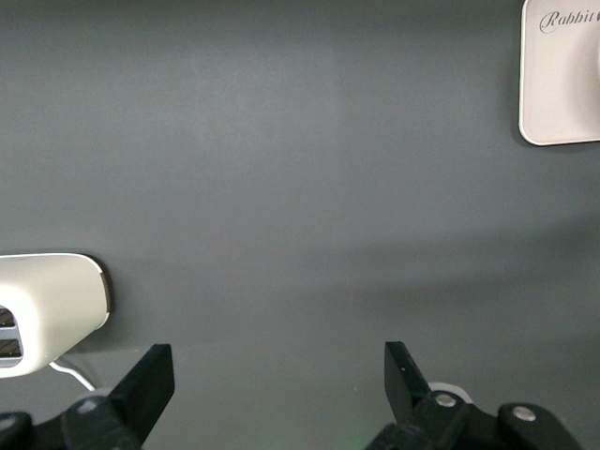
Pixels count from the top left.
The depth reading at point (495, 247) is 58 cm.
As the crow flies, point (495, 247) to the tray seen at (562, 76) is 27 cm.
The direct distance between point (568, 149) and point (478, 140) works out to 14 cm.
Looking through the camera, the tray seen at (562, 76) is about 53 cm away.
